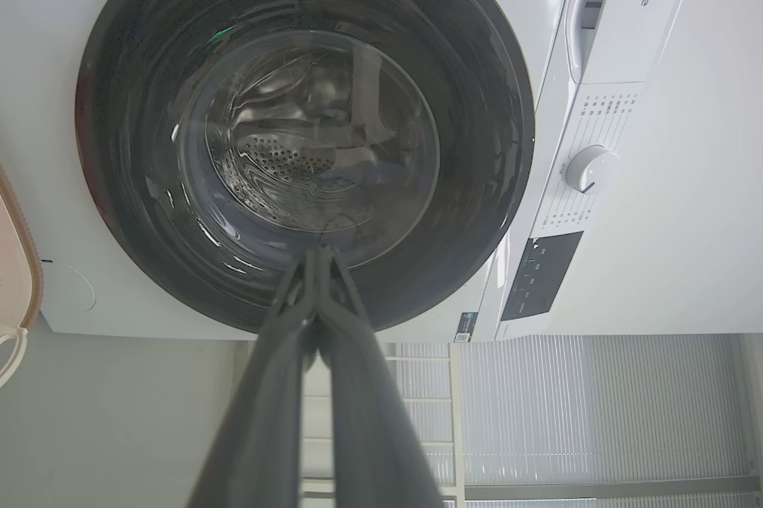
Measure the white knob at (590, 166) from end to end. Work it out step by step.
Physical span ≈ 5.8 cm
Edge pixels: (578, 190), (602, 146)
Apparent span = √((602 − 578)² + (190 − 146)²) = 50 px
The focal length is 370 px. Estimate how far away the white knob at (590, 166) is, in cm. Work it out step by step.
Distance = focal length × physical span / apparent span = 370 × 5.8 / 50 = 42.9 cm
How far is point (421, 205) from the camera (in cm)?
46.3
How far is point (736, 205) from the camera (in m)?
0.50
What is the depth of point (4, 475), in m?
0.56
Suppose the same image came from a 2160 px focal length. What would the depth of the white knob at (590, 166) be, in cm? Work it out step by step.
Distance = focal length × physical span / apparent span = 2160 × 5.8 / 50 = 250.6 cm
